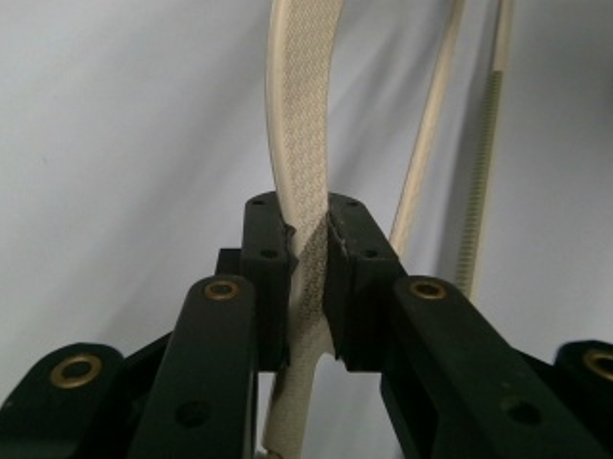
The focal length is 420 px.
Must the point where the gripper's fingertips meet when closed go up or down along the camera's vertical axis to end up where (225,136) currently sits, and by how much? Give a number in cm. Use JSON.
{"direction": "up", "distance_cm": 3.3}

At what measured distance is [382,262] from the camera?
80 mm

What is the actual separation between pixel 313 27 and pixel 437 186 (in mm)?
114

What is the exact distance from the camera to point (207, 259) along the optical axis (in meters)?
0.15

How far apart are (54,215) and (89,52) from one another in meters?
0.07

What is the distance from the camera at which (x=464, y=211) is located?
18.1 centimetres

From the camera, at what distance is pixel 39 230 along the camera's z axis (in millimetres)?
136

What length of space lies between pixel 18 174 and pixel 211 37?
9.8 centimetres

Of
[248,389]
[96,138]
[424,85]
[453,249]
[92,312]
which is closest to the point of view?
[248,389]

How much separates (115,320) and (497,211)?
0.16 meters

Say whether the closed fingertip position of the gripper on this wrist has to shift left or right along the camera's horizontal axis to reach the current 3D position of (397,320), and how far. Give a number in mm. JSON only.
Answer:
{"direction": "right", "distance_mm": 19}

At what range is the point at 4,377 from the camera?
4.70 inches

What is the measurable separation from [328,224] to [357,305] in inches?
0.91

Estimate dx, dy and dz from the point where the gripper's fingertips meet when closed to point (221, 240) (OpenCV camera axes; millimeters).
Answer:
(-28, 8, 43)

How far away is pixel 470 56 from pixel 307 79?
0.16 m

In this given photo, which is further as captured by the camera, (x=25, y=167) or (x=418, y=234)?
(x=418, y=234)

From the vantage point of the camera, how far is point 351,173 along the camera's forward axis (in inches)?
6.85

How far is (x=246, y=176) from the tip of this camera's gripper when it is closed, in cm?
6.0

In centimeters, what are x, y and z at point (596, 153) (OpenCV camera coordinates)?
(14.0, -3.7, 21.1)

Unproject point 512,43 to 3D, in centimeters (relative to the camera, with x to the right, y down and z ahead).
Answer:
(10.7, -9.8, 22.5)

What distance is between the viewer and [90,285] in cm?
13.4

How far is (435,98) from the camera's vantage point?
196 mm

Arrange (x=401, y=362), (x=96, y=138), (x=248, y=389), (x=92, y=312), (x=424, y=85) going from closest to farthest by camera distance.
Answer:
(x=248, y=389)
(x=401, y=362)
(x=92, y=312)
(x=96, y=138)
(x=424, y=85)

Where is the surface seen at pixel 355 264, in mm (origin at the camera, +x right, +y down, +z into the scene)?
(9, 7, 79)

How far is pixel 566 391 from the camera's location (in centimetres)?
6.2

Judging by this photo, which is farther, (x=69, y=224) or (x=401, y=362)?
(x=69, y=224)

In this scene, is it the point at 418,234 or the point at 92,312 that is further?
the point at 418,234
